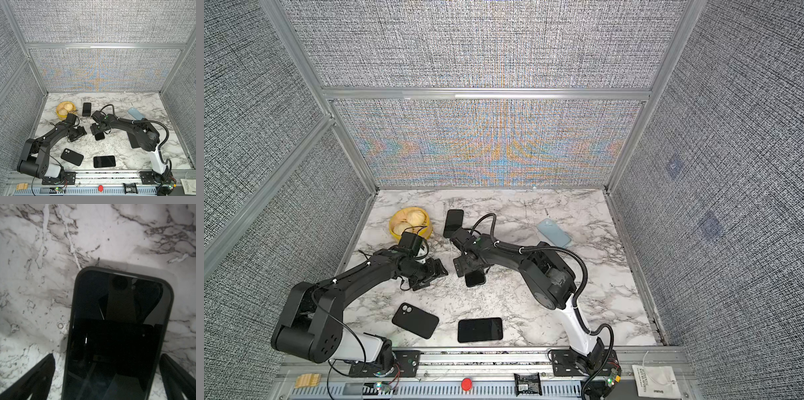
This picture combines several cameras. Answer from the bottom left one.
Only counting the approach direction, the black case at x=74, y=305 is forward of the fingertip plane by 0.8 inches.
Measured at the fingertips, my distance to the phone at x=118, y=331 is 1.0 inches.
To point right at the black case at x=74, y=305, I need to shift 1.1 inches to the left and 1.6 inches up.
